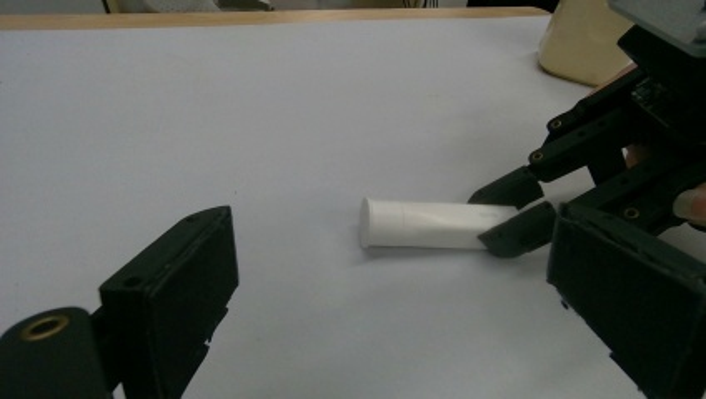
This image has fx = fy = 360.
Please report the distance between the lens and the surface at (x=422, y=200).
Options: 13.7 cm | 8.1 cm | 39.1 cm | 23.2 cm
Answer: 23.2 cm
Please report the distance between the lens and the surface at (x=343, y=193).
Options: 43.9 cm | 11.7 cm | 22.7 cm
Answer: 22.7 cm
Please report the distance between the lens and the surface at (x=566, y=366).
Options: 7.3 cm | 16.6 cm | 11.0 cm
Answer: 16.6 cm
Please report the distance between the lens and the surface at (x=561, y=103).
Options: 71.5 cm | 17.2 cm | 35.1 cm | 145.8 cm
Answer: 35.1 cm
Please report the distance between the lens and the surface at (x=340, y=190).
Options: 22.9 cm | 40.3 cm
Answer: 22.9 cm
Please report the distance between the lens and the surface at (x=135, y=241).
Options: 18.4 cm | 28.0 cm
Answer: 18.4 cm
